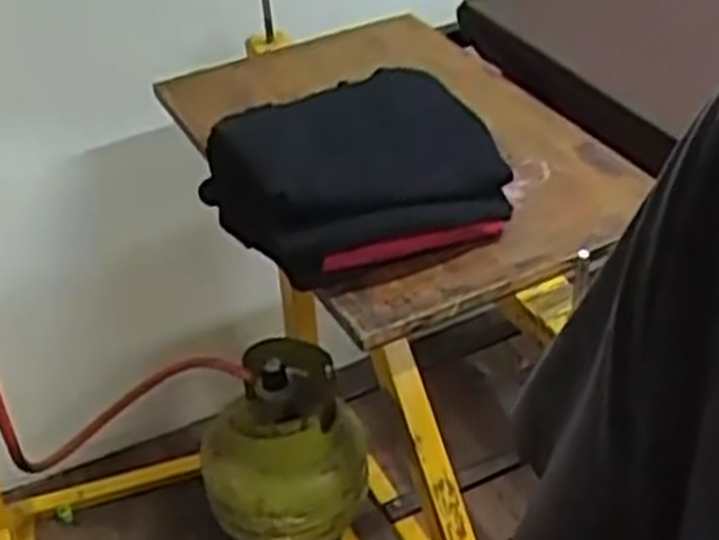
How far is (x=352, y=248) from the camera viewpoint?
1.013 m

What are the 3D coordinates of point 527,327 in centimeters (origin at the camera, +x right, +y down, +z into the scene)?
(16.9, 5.7, 103.0)

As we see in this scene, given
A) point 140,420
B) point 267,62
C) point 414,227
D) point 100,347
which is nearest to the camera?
point 414,227

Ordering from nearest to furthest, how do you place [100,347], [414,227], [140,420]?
[414,227], [100,347], [140,420]

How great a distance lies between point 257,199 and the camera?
1.010 m

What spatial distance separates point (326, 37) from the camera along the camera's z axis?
4.814 feet

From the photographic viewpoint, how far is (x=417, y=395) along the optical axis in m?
1.399

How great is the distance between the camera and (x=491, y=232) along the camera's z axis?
1.079 metres

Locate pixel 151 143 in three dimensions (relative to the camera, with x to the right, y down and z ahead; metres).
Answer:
(-0.336, -0.204, 1.649)

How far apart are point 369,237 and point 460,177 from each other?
15.4 cm

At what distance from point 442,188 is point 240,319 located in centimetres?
86.2

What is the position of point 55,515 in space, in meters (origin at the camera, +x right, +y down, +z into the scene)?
(-0.525, 0.424, 1.760)

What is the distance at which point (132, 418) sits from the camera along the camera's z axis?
188.9cm

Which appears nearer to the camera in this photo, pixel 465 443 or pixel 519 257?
pixel 519 257

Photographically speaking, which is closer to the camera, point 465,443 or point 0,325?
point 0,325

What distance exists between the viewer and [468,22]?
1605mm

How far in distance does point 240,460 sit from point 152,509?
348 millimetres

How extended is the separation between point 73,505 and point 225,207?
0.919m

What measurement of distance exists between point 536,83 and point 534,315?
0.571m

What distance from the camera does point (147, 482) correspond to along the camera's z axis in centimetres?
180.5

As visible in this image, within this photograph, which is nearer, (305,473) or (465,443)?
(305,473)

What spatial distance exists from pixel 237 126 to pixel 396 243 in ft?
0.784

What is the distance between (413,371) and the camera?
4.591 ft
